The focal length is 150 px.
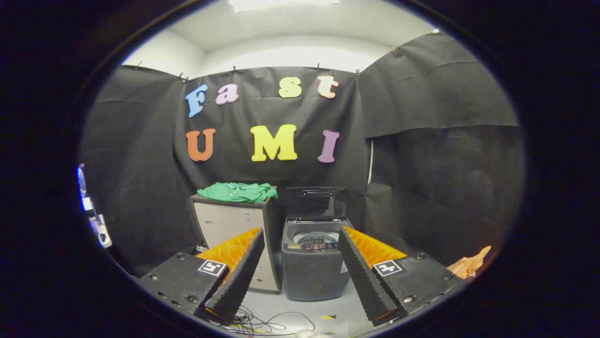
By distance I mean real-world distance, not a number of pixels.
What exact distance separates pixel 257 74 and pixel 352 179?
1319 mm

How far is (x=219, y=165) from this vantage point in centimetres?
110.1

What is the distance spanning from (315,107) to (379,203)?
0.992 metres

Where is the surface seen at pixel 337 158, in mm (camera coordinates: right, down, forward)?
(273, -114, 1215)

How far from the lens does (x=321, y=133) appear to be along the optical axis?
115.6 centimetres

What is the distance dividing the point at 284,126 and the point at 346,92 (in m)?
0.641

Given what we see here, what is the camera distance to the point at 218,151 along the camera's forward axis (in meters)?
1.081

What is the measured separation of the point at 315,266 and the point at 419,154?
851 mm

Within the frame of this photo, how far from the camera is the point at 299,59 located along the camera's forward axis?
0.994m

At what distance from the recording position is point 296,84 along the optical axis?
1.061 meters

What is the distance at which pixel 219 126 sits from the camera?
1.045 m

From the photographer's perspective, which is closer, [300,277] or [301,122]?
[300,277]

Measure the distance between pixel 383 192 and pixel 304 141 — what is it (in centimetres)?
74.1

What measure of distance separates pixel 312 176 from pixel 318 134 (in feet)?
1.264

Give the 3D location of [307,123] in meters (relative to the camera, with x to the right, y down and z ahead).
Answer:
(0.027, -0.422, 1.126)

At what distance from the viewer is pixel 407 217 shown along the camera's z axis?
28.87 inches

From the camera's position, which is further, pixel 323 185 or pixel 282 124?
pixel 323 185

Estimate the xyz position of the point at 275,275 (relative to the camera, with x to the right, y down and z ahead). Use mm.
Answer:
(-171, 717, 679)

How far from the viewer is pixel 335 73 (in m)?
1.066

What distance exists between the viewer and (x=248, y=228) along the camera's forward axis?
0.575 meters
